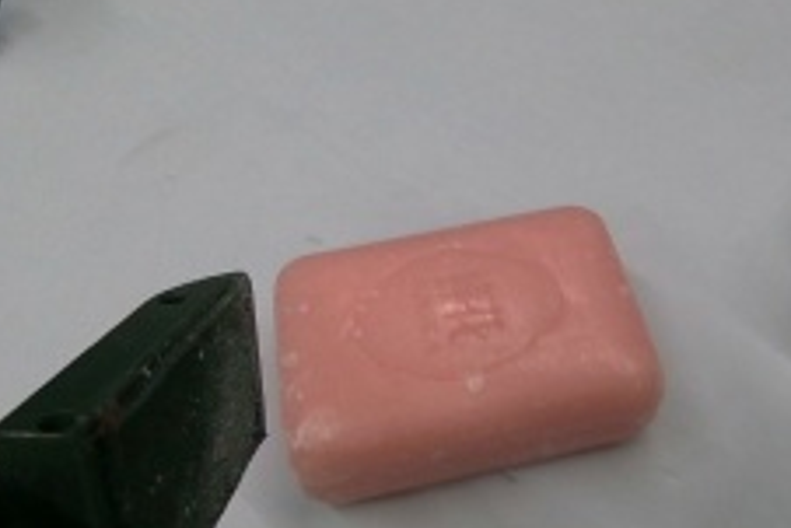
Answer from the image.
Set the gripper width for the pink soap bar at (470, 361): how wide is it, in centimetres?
I'd estimate 7.3 cm.

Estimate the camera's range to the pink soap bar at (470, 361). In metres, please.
Its depth is about 0.152 m.

